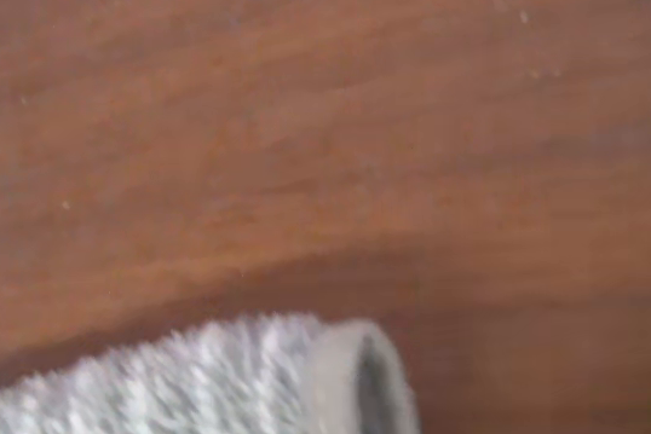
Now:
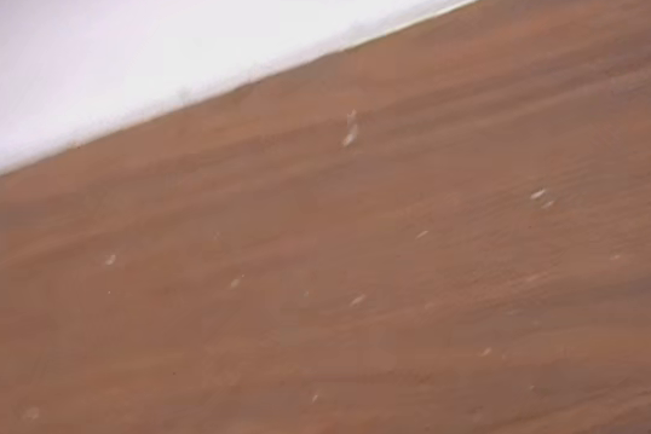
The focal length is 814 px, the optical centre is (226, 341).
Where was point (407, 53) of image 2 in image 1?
out of view
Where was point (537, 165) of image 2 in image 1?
out of view
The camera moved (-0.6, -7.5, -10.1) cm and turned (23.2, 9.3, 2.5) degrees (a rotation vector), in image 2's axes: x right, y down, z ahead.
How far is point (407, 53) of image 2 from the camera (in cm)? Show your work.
Same point in image 1: out of view, so can't triangulate
Depth by eye ≈ 40.5 cm
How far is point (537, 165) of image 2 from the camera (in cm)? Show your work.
Same point in image 1: out of view, so can't triangulate
Depth by eye ≈ 34.0 cm
